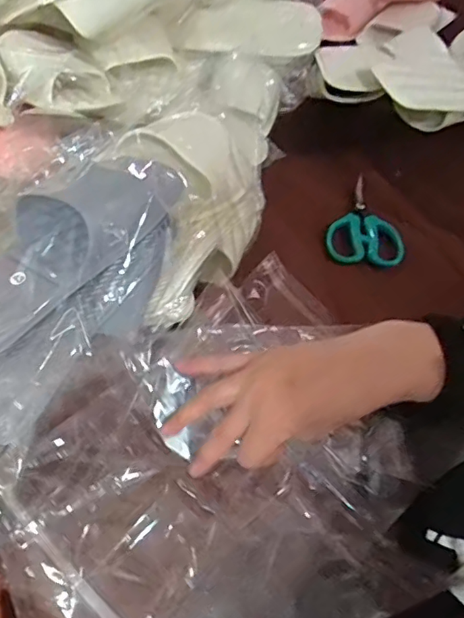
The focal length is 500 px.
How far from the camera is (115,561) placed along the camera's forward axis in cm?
33.9

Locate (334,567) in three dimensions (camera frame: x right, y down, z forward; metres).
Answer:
(0.071, 0.180, 0.339)

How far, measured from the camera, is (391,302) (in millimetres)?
589

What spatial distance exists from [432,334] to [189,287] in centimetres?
20.6

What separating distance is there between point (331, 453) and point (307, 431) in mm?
72

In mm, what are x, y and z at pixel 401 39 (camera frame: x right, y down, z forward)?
(268, -430, 971)

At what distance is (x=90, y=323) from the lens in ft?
1.216

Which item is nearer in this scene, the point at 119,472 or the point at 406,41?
the point at 119,472

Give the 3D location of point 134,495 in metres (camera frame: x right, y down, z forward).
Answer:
(-0.075, 0.146, 0.367)

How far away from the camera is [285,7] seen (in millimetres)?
813

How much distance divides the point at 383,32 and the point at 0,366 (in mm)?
920

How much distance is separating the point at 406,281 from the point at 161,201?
1.009ft

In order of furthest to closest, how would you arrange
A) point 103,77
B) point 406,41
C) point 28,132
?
point 406,41 > point 103,77 > point 28,132

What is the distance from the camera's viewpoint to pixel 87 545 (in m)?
0.340

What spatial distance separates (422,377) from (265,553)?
162 millimetres

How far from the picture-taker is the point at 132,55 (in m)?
0.588

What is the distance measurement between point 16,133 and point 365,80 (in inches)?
17.98

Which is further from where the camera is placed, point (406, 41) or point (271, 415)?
point (406, 41)

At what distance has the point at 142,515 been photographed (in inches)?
14.26

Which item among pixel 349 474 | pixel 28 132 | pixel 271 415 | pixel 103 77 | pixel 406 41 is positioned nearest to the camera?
pixel 271 415

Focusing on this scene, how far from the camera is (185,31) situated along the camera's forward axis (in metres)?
0.729

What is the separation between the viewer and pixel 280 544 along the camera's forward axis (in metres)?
0.350

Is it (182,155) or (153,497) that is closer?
(153,497)
